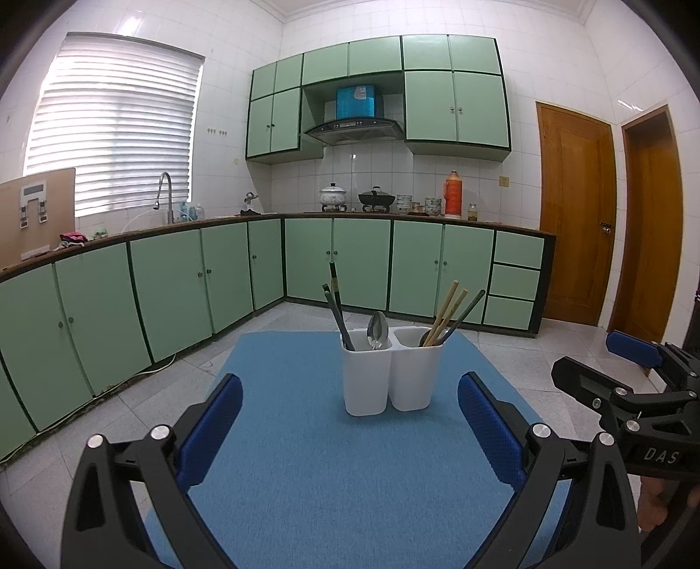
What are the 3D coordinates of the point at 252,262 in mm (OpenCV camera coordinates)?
(-731, -265, 1903)

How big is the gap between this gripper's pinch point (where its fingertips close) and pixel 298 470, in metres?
0.251

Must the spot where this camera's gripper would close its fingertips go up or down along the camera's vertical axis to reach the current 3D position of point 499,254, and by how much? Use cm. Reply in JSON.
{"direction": "up", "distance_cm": 32.9}

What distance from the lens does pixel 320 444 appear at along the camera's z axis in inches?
13.17

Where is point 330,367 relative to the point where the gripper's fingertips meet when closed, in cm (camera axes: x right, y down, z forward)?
(-4.0, 10.5, 39.3)

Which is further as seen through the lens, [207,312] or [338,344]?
[207,312]

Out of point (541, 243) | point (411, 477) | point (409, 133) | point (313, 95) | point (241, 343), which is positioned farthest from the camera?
point (313, 95)

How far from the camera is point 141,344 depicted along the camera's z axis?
1102 mm

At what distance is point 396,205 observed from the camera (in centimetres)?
204.6

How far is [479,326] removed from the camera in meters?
1.808

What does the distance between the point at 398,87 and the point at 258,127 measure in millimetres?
1346

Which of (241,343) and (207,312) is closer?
(241,343)

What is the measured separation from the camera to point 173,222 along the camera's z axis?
1.568 m

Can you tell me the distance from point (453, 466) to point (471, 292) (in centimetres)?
166.0

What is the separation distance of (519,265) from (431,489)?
1.747 m

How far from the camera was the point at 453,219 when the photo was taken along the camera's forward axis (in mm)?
1688

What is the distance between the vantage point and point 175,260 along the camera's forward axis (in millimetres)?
1255

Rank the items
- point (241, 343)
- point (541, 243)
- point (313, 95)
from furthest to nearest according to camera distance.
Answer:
point (313, 95) > point (541, 243) > point (241, 343)

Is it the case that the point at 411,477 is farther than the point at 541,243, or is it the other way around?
the point at 541,243

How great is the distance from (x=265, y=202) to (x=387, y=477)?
2843 millimetres

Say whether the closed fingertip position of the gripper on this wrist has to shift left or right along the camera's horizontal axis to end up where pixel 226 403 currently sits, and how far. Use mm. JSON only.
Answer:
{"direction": "left", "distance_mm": 50}

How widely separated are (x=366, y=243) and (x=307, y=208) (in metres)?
1.006

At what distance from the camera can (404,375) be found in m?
0.378

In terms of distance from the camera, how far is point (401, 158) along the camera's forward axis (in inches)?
84.06

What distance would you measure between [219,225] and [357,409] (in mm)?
1558

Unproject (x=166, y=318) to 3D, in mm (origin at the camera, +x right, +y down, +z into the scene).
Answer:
(-1034, 115, 1248)

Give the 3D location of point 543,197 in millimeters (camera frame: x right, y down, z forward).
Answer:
(1667, -870, 1754)
